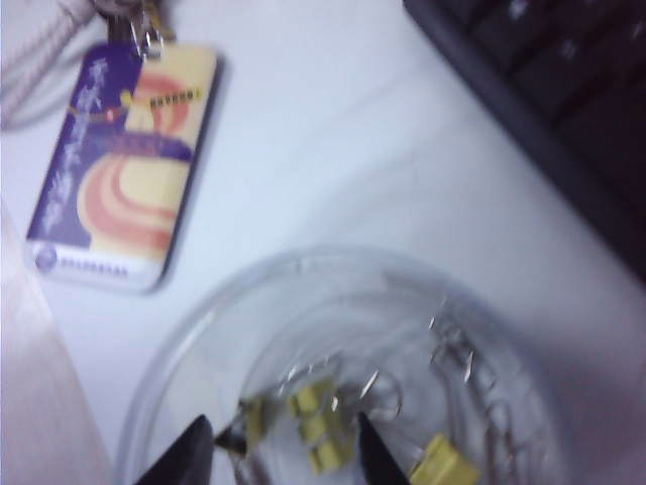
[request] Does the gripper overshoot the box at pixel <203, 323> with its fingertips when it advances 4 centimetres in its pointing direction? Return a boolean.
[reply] false
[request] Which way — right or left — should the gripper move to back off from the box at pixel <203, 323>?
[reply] right
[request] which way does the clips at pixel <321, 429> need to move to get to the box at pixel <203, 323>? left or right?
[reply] left
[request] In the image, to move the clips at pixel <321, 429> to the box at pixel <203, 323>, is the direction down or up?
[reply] up
